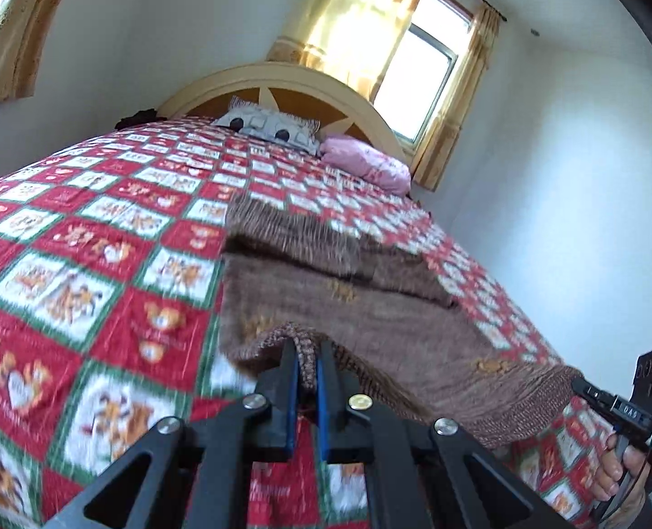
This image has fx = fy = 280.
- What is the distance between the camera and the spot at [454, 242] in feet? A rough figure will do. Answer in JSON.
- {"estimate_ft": 4}
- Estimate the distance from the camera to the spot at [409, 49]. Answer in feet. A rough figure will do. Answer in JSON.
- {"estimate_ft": 5}
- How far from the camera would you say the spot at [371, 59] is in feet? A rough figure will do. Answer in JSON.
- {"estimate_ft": 5}
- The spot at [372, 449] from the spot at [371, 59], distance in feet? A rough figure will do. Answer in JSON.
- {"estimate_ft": 7}
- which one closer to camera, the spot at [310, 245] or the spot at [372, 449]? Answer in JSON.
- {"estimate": "spot at [372, 449]"}
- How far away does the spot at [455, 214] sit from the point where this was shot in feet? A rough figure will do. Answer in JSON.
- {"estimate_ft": 8}
